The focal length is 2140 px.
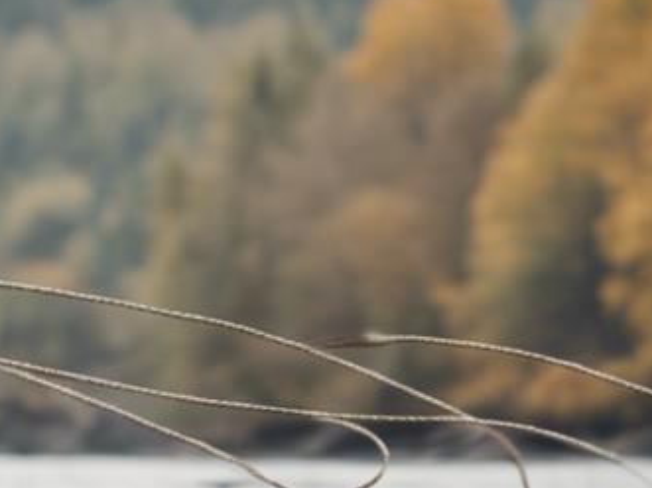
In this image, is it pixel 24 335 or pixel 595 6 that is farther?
pixel 24 335

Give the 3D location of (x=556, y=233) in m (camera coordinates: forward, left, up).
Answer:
(39.11, -4.11, 0.18)

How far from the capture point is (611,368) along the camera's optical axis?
37.1 meters

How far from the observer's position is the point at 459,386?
41722mm

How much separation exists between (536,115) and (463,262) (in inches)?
251

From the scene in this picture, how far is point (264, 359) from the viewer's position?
4811cm

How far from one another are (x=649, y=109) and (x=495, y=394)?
6065 millimetres

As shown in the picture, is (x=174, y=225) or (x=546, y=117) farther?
(x=174, y=225)

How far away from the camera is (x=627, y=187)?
34903 mm

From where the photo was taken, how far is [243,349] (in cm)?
4895

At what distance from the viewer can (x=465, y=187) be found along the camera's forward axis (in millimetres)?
44904

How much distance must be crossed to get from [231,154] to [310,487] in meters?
33.1

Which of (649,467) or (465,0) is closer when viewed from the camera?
(649,467)

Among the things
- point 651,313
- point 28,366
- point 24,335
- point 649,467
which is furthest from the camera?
point 24,335

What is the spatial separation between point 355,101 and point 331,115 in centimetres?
59

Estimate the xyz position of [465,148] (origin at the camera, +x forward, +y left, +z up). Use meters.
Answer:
(45.07, -2.88, 1.97)

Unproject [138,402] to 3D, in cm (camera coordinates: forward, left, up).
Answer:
(5216, 457, -388)

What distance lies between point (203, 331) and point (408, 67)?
9.00m

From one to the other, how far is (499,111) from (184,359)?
9.75 m

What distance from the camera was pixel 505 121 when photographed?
44.3 meters

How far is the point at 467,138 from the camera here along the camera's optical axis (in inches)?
1775

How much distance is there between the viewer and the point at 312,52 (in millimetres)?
55449

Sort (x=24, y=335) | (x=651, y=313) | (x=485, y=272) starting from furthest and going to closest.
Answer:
1. (x=24, y=335)
2. (x=485, y=272)
3. (x=651, y=313)
